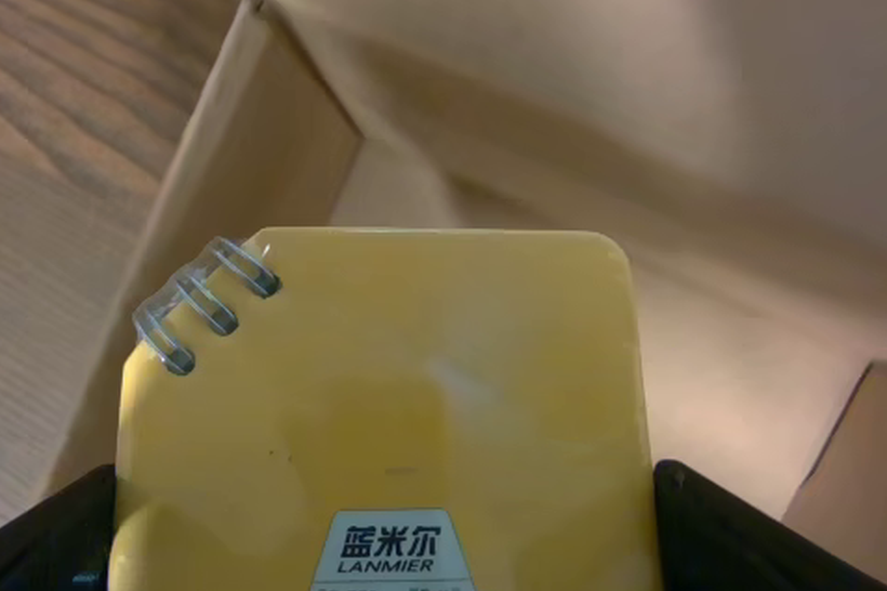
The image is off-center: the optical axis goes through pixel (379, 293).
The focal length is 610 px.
What are the components, in centimetres, of the vector that starts at the fingertips and ends at the yellow notepad? Use camera axes x right, y up, z forward.
=> (0.1, 1.3, -1.1)
